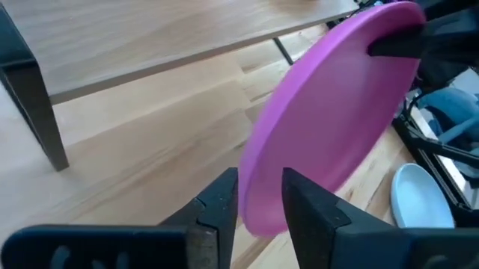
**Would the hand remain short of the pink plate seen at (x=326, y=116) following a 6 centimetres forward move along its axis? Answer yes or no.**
yes

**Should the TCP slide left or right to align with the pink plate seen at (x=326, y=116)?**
right

